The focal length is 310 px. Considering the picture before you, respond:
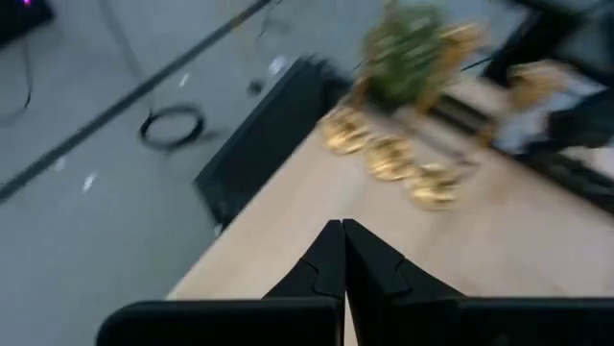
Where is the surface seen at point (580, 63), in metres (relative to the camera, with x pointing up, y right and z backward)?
(0.264, 0.640, -0.725)

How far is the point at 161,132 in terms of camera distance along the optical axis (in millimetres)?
1495

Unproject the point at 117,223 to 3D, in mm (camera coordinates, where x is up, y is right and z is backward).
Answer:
(-196, -794, -1275)

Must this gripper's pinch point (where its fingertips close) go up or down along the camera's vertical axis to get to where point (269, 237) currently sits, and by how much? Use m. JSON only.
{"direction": "down", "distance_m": 0.048}

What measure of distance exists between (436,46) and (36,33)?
7.192 ft

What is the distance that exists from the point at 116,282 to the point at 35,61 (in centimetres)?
131.5

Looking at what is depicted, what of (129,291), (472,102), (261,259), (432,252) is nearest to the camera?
(261,259)

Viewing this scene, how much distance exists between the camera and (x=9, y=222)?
4.054 feet

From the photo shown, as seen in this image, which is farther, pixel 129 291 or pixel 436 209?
pixel 129 291

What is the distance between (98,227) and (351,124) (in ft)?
4.204

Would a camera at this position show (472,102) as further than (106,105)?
No

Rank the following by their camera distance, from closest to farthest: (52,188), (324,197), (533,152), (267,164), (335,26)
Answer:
(324,197)
(533,152)
(267,164)
(52,188)
(335,26)

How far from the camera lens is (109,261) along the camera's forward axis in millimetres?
1201

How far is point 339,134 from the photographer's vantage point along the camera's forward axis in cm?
40.9

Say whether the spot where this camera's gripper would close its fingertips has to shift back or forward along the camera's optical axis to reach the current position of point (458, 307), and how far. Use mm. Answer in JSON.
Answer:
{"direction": "back", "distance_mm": 74}

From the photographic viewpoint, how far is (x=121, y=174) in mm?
1379

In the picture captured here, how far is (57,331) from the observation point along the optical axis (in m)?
1.077

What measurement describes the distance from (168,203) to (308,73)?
836 mm

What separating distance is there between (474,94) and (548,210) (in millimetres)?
281

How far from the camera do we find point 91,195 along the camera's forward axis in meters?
1.320

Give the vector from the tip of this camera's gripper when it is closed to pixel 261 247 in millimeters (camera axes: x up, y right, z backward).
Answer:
(-58, -62, -225)

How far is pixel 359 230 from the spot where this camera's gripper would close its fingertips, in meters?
0.016

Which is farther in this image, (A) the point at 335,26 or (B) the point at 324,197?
(A) the point at 335,26

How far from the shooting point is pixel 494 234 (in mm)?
541

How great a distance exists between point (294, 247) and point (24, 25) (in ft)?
7.410

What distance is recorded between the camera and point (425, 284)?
0.062 meters

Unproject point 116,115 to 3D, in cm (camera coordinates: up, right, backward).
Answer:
(29.7, -95.1, -151.9)
